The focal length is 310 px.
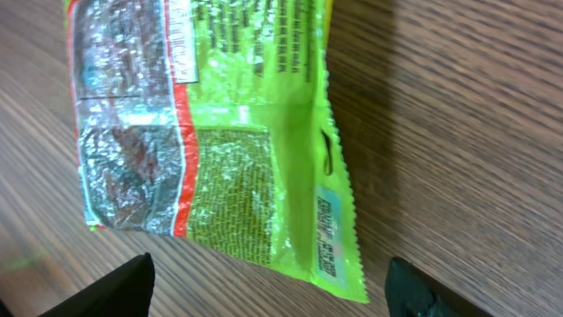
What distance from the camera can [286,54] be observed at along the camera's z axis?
0.357 ft

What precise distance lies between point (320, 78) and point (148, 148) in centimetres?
8.6

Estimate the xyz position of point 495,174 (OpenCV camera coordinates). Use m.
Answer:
(0.074, 0.006, 0.109)

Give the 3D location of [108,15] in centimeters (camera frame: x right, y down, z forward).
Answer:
(-7.9, -6.5, 13.7)

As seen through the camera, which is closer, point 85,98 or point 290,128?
point 290,128

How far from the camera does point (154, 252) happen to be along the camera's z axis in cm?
18.9

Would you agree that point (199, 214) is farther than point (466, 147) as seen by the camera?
Yes

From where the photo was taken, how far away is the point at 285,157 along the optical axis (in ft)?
0.384

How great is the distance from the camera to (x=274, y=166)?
119 millimetres

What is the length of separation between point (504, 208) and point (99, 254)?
0.782ft

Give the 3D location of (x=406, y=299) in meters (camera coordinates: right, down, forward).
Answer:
(0.033, 0.037, 0.082)

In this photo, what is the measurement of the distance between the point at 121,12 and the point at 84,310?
0.124 metres

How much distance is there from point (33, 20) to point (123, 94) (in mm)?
134

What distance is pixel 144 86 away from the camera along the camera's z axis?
0.134 meters

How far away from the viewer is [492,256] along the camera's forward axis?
0.113m

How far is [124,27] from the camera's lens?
133 millimetres

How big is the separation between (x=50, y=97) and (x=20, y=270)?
177 millimetres

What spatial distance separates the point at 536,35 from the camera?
0.323ft

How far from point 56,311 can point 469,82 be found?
0.433ft

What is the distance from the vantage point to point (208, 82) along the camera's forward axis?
122 mm
